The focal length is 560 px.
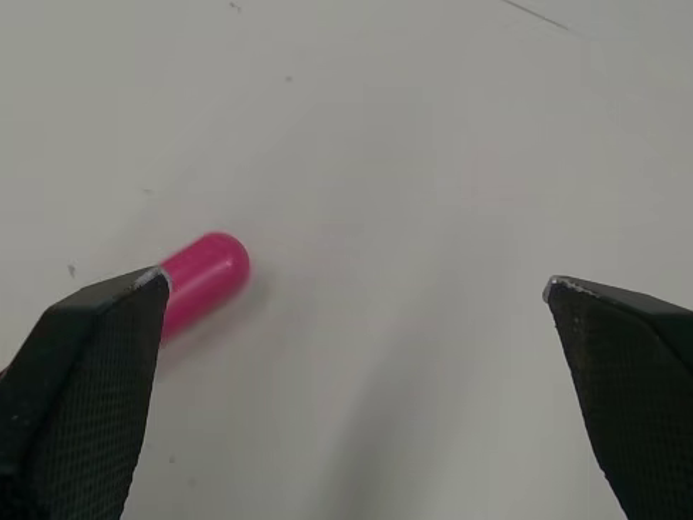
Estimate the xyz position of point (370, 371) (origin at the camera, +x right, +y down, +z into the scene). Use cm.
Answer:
(0.7, 3.5, 17.7)

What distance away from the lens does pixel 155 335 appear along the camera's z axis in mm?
91

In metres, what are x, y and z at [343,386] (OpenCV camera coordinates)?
(-0.001, 0.039, 0.174)

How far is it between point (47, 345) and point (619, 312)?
0.246ft

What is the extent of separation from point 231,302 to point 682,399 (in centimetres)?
13.5

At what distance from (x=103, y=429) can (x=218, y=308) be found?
109 mm

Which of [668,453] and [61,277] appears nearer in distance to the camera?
[668,453]

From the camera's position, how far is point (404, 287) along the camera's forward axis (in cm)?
19.2

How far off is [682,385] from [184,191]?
0.165 m

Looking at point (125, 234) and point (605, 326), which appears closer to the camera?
point (605, 326)

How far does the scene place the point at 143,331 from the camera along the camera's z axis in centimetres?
8.4

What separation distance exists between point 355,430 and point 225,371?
1.69 inches

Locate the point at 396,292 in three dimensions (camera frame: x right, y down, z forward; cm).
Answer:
(1.6, 1.1, 19.1)

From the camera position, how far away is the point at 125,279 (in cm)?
8.7

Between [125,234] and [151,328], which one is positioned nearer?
[151,328]

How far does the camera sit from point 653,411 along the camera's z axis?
7.3 centimetres

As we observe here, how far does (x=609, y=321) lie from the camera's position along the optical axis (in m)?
0.082

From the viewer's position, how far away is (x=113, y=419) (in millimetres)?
71

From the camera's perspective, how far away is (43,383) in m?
0.059

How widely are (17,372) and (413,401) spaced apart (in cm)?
13.2

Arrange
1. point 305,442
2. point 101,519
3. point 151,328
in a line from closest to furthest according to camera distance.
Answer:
point 101,519
point 151,328
point 305,442

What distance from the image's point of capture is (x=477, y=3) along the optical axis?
0.881 feet

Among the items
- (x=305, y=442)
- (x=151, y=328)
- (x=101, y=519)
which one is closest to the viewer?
(x=101, y=519)
